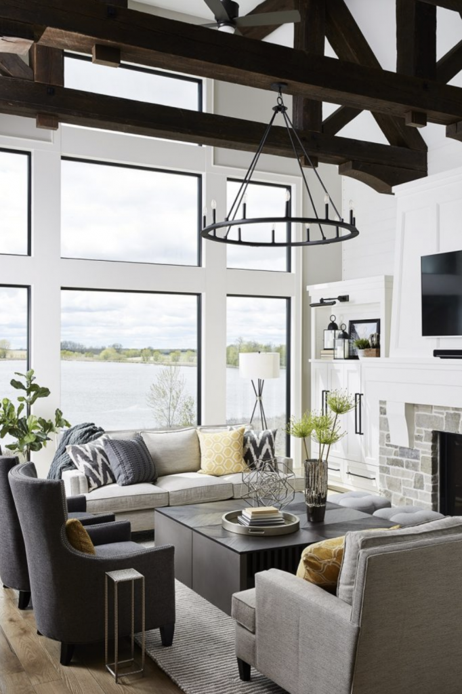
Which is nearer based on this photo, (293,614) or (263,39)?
(293,614)

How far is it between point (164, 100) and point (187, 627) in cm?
573

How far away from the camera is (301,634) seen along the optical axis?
2775 mm

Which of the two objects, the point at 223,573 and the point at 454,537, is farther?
the point at 223,573

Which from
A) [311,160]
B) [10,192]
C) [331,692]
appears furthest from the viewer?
[10,192]

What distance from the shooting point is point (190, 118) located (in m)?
4.99

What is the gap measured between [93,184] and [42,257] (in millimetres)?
1001

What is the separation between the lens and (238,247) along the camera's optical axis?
792cm

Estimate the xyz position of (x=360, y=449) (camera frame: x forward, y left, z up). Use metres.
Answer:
(7.45, -1.40, -1.12)

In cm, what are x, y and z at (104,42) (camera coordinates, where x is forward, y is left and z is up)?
(341, 63, 152)

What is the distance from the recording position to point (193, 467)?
643 cm

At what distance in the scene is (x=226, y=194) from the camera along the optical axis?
309 inches

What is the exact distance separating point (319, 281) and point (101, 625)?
573 cm

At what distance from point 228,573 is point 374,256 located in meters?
5.02

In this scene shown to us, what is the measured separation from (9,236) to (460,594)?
5.50 metres

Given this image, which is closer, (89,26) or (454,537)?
(454,537)

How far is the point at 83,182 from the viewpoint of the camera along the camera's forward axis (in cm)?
712

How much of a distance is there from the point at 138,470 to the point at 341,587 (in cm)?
336

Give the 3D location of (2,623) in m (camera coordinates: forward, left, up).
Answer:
(3.92, 1.31, -1.58)

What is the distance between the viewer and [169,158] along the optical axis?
24.5ft

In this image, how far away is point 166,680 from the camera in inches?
129

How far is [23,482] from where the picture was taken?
3.34m

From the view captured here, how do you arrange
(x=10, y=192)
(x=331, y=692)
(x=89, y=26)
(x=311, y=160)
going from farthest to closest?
(x=10, y=192), (x=311, y=160), (x=89, y=26), (x=331, y=692)
